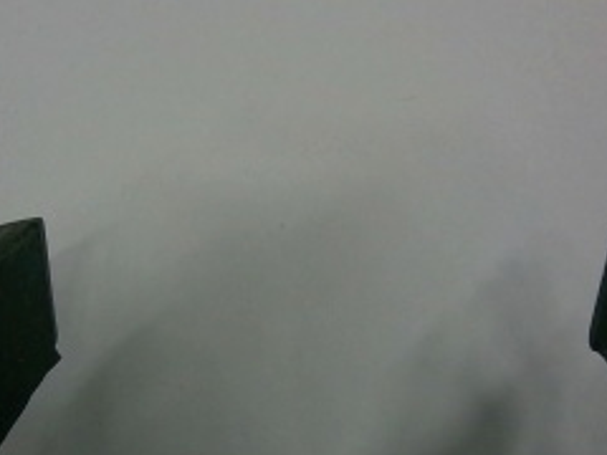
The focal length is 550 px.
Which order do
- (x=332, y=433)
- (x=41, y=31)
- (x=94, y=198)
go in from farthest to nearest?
(x=41, y=31)
(x=94, y=198)
(x=332, y=433)

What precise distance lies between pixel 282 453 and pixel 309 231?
49mm

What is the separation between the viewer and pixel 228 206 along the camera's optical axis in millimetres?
130

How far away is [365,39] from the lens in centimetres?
16.5

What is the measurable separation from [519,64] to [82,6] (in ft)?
0.434

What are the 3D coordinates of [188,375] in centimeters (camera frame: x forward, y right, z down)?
(10.9, -2.3, 3.0)

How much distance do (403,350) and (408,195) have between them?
39mm

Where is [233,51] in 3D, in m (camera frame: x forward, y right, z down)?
(0.157, -0.020, -0.051)

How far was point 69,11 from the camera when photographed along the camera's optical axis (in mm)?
159

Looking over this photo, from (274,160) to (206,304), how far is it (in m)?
0.042

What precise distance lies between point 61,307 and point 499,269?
98 mm

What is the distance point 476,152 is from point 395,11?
5.8 centimetres

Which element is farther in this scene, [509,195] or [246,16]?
[246,16]

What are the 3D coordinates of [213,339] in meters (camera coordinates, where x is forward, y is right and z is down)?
(0.113, -0.019, 0.023)

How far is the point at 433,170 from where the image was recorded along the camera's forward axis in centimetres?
14.2

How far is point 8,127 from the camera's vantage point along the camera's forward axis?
0.444ft

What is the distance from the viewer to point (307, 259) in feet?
0.412

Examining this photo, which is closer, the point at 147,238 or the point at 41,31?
the point at 147,238

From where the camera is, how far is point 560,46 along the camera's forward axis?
0.563 ft

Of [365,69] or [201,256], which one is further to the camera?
[365,69]

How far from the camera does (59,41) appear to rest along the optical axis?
0.501 feet

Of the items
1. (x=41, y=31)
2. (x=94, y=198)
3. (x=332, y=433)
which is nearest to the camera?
(x=332, y=433)

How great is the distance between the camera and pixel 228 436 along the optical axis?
0.104 meters
